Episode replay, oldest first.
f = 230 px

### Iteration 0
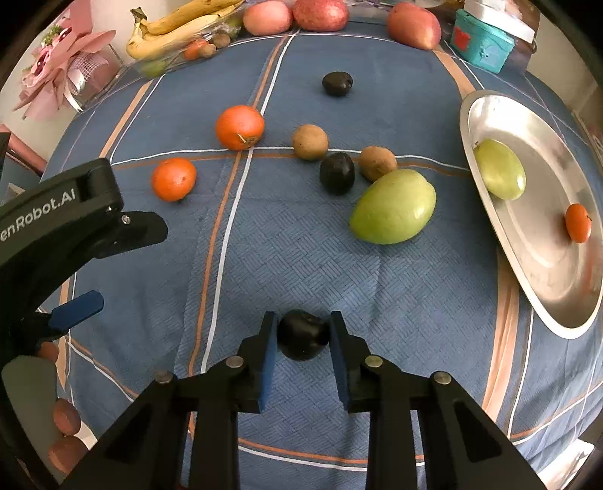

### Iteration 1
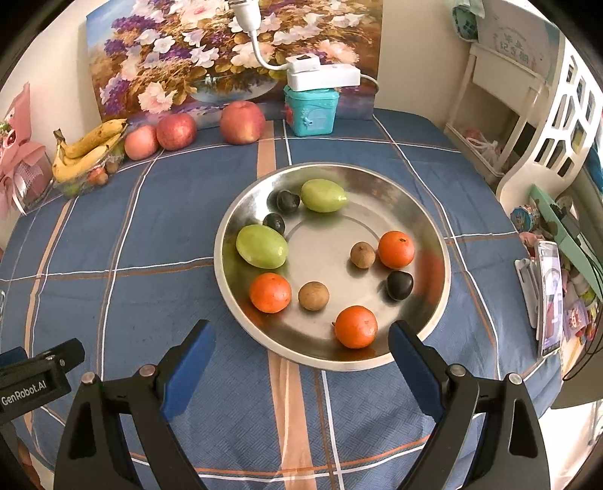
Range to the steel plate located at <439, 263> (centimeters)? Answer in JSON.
{"value_cm": 20.3}
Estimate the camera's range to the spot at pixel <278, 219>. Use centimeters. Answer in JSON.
{"value_cm": 23.5}
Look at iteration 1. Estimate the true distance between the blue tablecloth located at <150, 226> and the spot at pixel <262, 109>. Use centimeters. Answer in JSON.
{"value_cm": 29.7}
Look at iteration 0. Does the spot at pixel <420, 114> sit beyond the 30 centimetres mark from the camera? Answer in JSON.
{"value": false}
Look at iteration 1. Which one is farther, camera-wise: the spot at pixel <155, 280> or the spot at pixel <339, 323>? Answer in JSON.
{"value": "spot at pixel <155, 280>"}
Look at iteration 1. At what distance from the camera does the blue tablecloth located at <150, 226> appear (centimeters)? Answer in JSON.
{"value_cm": 25.1}
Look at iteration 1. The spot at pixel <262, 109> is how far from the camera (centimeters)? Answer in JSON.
{"value_cm": 37.1}
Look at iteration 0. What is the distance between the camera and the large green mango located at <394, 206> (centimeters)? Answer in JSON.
{"value_cm": 10.6}
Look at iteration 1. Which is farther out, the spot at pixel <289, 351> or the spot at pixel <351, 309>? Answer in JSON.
{"value": "spot at pixel <351, 309>"}
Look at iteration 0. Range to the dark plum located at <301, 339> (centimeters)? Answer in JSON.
{"value_cm": 10.7}
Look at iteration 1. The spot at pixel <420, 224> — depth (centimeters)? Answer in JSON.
{"value_cm": 23.5}
